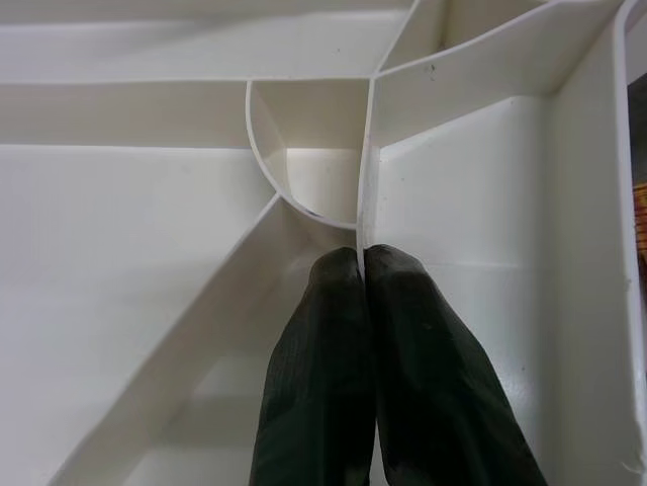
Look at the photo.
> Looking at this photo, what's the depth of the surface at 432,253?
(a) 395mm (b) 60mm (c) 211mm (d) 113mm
d
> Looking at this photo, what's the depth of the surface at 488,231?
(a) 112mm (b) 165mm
a
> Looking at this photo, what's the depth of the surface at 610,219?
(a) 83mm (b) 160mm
a
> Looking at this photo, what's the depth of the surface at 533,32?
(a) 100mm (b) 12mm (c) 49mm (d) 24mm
a
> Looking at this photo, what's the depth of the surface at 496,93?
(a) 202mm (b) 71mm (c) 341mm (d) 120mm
d
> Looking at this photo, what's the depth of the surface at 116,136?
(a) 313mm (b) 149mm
b
